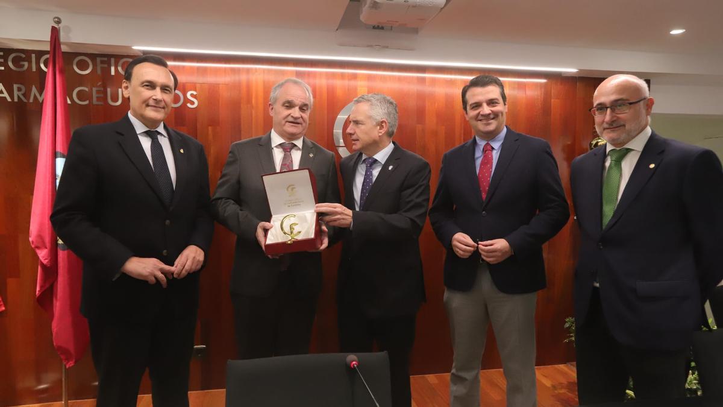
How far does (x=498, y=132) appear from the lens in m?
2.43

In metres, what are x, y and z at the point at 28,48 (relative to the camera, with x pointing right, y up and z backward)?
(-2.34, 1.09, -3.12)

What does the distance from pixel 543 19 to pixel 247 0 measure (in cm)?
204

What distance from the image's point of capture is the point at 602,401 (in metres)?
2.09

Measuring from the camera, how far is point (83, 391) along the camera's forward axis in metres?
3.30

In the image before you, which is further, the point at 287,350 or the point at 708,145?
the point at 708,145

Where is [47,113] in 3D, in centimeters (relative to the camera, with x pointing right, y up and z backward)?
(-201, 58, -285)

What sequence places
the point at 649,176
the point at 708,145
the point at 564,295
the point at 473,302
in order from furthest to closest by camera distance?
the point at 708,145 → the point at 564,295 → the point at 473,302 → the point at 649,176

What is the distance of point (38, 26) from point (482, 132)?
297 cm

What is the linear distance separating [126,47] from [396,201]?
2261 millimetres

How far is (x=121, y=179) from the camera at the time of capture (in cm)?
198

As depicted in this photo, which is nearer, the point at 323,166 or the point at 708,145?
the point at 323,166

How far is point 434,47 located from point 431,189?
3.70ft

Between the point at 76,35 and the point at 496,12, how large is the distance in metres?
2.86

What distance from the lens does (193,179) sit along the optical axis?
2.20 metres

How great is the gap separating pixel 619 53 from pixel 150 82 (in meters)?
3.71

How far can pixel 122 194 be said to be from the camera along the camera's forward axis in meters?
1.99

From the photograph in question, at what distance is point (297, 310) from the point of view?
8.07ft

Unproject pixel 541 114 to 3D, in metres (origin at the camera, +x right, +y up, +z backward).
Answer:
(1.55, 0.77, -3.82)

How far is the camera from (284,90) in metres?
2.47

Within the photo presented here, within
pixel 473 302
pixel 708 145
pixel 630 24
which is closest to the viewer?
pixel 473 302

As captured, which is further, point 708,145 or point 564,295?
point 708,145

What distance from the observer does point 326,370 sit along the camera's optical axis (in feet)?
4.50
